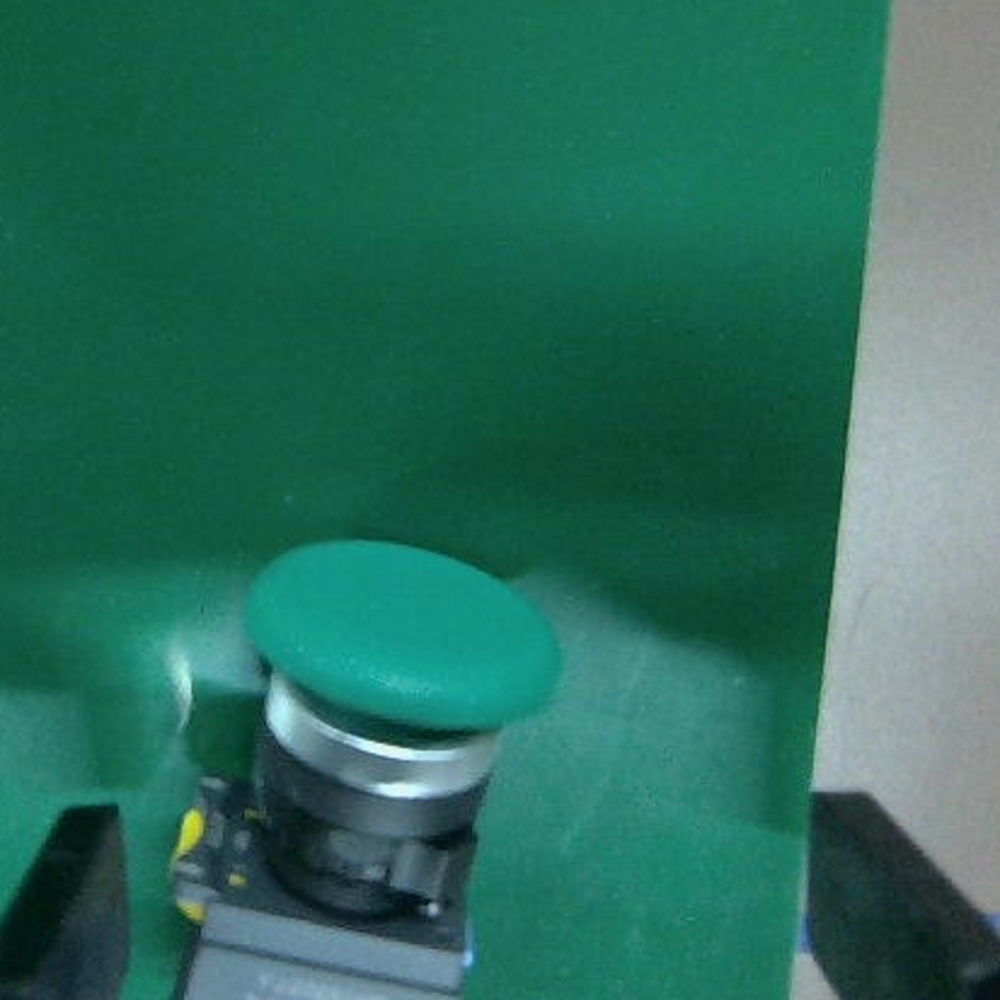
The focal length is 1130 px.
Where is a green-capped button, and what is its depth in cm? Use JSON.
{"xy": [405, 635], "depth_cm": 14.0}
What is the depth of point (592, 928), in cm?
15.7
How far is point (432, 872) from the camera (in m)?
0.142
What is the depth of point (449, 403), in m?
0.142
